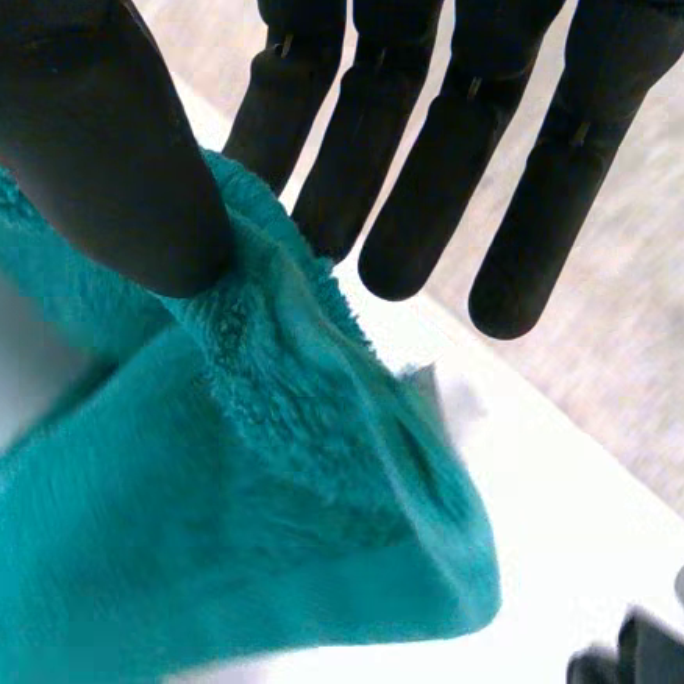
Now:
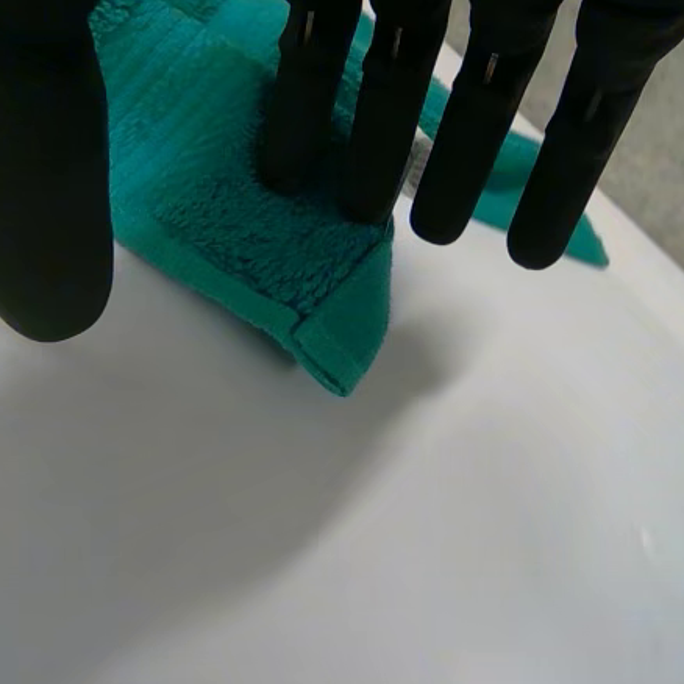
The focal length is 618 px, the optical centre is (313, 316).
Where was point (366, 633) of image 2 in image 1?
out of view
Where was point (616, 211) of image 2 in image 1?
[527, 392]
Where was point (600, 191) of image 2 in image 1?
[515, 374]
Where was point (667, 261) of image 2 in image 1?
[568, 430]
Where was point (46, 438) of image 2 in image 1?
out of view
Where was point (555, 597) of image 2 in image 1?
out of view
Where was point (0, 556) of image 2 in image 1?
out of view
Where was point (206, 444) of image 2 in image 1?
out of view
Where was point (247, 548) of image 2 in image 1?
out of view
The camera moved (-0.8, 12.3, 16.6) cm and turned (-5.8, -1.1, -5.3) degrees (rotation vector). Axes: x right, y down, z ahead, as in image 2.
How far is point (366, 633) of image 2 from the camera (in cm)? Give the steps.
In image 1: out of view, so can't triangulate
Depth by eye: about 12.0 cm
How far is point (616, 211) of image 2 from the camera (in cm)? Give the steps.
In image 1: (527, 392)
Lens distortion: small
With the camera's turn undone = (527, 392) rotated by (5.8, 1.1, 5.3) degrees = (533, 349)
Shift in y = 349 - 211 = 138 px
Pixels from centre = 349 - 316 = 33 px
Depth = (focal length * move down - pixels from centre * move ahead) / shift = (618 * 12.3 - 33 * 16.6) / 138 = (7601.4 - 547.8) / 138 = 7053.6 / 138 = 51.1 cm
